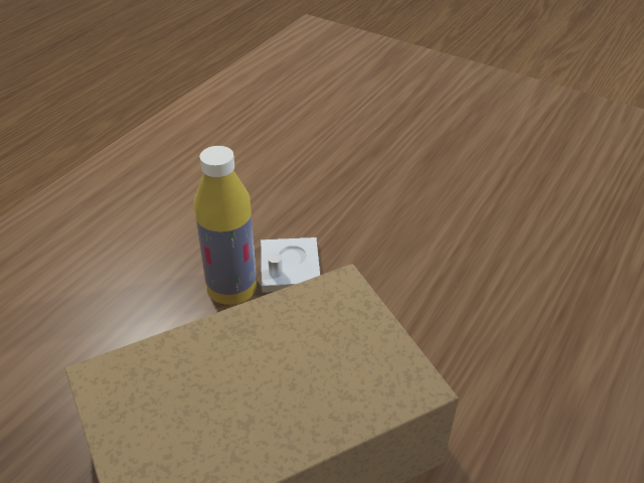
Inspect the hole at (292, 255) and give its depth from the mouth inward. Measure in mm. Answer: 3 mm
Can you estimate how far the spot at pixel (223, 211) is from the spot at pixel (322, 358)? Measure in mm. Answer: 174 mm
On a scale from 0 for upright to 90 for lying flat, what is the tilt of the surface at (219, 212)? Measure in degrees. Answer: 21°
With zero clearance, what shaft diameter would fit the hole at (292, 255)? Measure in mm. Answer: 31 mm
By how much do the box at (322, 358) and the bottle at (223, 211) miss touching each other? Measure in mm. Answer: 84 mm
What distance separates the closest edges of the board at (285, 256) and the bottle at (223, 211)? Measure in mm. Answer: 5 mm
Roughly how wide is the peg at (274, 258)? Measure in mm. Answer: 14 mm
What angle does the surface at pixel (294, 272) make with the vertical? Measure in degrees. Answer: 90°
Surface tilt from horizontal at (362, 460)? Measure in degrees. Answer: 90°
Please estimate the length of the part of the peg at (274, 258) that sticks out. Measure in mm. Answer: 22 mm
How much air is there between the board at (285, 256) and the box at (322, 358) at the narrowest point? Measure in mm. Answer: 63 mm
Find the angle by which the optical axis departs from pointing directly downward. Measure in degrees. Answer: 48°
